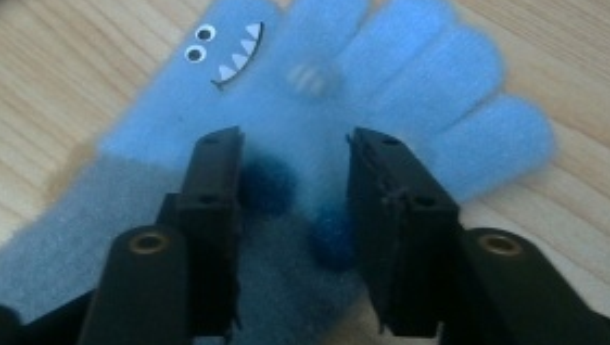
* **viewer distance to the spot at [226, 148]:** 0.089 m
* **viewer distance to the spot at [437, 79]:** 0.128 m
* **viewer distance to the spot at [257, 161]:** 0.100 m
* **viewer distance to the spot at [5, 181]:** 0.110 m
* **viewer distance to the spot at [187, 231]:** 0.072 m
